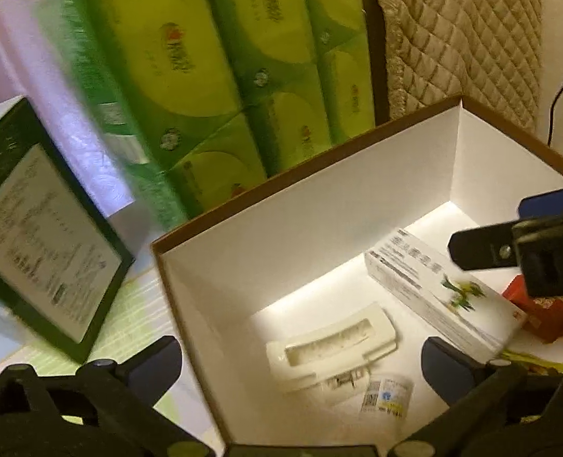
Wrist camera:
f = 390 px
### Quick one: depth of the point at (5, 158)? Round it. Reply in plain English.
The estimated depth of the point at (5, 158) from the camera is 9 inches.

### Please report the distance between the lens and the point at (25, 101). Round it. Reply in plain English.
The estimated depth of the point at (25, 101) from the camera is 9 inches.

### How long would a straight line from the point at (263, 20) to the point at (53, 197) be? Round it. Reply in plain English.
Measured in 3D, the distance from the point at (263, 20) to the point at (53, 197) is 8 inches.

### Depth to the point at (53, 197), please. Round it. Reply in plain English.
The point at (53, 197) is at a depth of 11 inches.

### how far is it the point at (235, 10) to the point at (503, 313)
Round it. Reply in plain English.
From the point at (235, 10) to the point at (503, 313) it is 10 inches.

